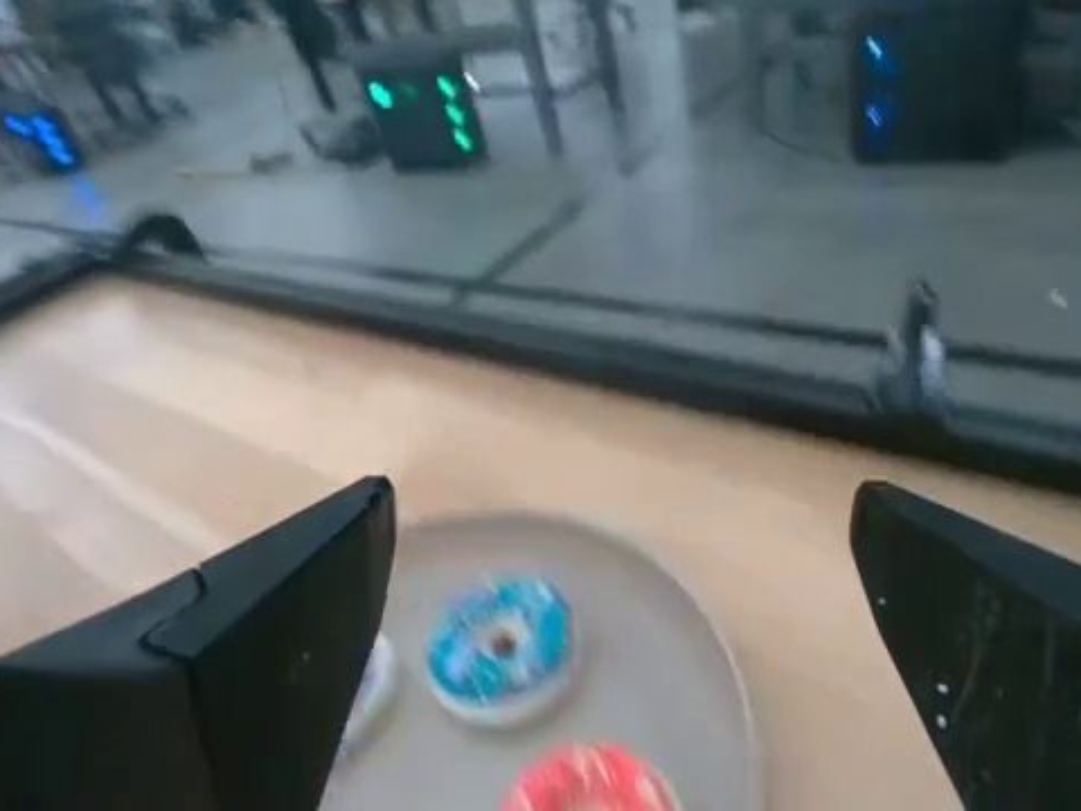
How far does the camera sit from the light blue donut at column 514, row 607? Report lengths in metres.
0.236 m
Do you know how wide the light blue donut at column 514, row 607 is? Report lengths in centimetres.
4.7 cm
